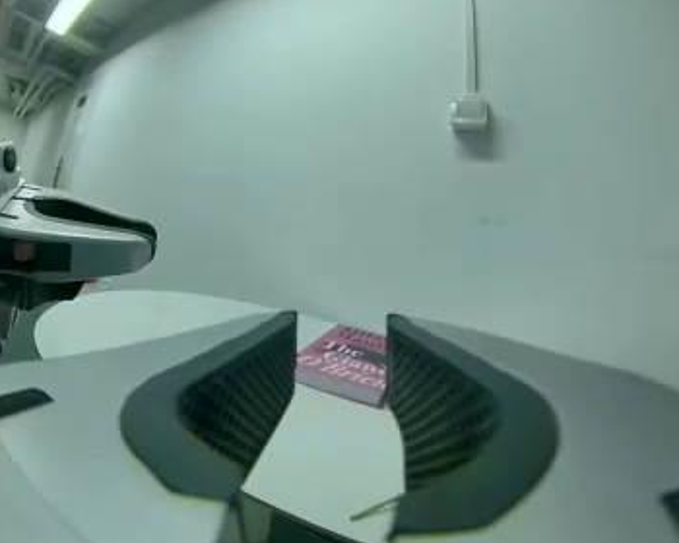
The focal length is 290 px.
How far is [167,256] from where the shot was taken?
1.157m

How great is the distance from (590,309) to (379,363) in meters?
0.462

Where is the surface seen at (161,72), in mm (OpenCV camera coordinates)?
(-1042, -1059, 1250)

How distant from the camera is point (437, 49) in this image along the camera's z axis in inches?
24.14

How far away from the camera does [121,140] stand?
56.59 inches

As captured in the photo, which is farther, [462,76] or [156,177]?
[156,177]

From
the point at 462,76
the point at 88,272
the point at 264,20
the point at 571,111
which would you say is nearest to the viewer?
the point at 88,272

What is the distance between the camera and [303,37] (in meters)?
0.803

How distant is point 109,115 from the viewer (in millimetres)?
1584

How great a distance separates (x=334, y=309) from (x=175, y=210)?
0.818 metres

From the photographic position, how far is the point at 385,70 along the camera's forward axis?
68.7 cm

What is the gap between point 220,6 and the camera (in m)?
1.030

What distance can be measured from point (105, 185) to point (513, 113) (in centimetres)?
212.8

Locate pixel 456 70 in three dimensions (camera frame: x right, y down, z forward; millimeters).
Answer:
(312, -498, 601)

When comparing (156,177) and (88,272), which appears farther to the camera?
(156,177)

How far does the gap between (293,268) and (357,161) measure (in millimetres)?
355

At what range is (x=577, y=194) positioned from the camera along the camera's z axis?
0.520 metres

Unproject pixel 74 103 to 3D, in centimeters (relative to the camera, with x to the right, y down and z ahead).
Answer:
(-290.2, -155.8, 214.8)

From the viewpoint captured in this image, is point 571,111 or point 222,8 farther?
point 222,8

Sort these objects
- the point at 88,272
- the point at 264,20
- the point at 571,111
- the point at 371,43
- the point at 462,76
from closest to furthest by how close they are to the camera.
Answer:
the point at 88,272
the point at 571,111
the point at 462,76
the point at 371,43
the point at 264,20

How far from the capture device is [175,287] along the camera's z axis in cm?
113.0

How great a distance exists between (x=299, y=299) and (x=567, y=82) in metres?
0.900

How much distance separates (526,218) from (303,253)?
57.8 centimetres
